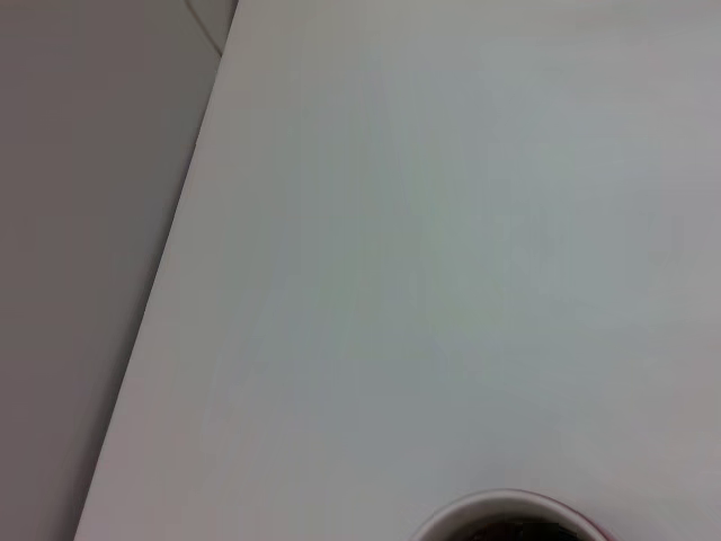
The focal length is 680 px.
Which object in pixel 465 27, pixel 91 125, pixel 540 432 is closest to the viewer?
pixel 540 432

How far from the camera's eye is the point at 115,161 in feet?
1.384

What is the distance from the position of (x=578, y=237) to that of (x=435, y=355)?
9.5 cm

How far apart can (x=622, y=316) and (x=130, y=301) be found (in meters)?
0.289

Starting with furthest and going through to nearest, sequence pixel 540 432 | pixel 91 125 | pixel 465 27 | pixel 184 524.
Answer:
pixel 465 27, pixel 91 125, pixel 184 524, pixel 540 432

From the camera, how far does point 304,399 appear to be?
0.362 m

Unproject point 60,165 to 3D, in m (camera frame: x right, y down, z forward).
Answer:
(-0.159, -0.059, 0.377)

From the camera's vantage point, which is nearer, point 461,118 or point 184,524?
point 184,524

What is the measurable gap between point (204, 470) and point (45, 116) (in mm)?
205

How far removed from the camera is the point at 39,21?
36.5 cm

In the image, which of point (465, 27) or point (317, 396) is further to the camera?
point (465, 27)

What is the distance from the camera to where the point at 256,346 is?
39.1 cm

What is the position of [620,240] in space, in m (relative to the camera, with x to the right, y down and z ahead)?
(0.133, -0.016, 0.343)

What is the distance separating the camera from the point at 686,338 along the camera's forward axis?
12.12 inches

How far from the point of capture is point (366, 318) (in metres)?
0.373

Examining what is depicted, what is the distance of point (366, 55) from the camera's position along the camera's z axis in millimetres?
484

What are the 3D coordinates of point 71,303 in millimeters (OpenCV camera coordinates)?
(-159, 17, 392)

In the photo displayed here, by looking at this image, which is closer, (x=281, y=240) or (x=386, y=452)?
(x=386, y=452)

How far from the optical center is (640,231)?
1.120 feet

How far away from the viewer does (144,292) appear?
44.8cm

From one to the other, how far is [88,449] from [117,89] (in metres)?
0.216

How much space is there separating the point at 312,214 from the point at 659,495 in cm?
24.4

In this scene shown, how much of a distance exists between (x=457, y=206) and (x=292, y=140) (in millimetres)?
138
